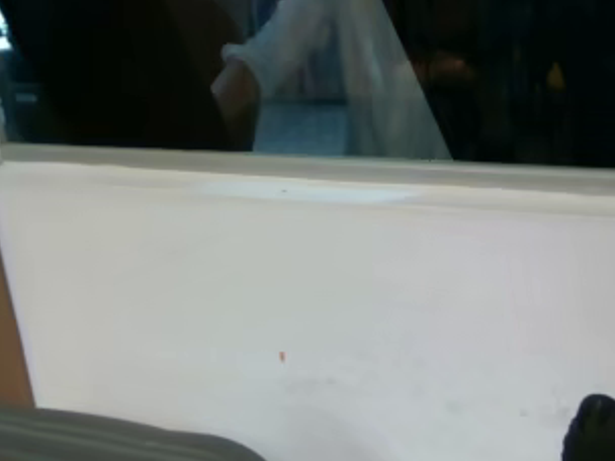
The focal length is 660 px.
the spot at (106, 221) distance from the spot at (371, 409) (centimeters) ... 34.7
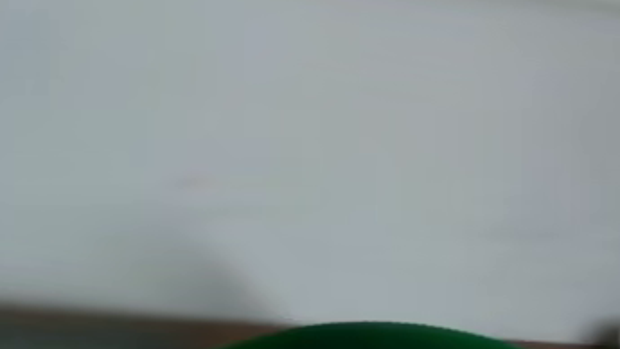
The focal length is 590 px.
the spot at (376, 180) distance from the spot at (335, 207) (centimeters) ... 4.5
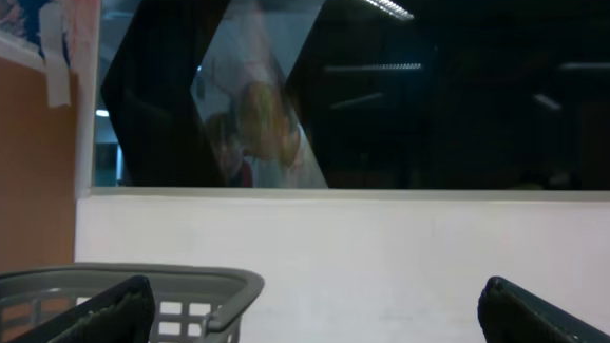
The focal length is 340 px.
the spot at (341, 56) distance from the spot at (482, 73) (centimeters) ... 29.1
